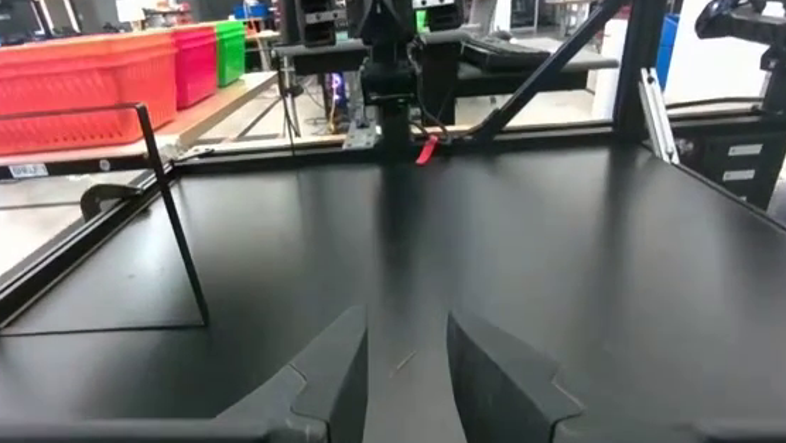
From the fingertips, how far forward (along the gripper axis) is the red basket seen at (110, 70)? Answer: ~0.249m
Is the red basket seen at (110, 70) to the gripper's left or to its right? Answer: left
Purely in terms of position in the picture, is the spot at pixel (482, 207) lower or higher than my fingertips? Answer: higher
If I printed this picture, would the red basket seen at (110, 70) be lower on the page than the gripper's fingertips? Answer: no
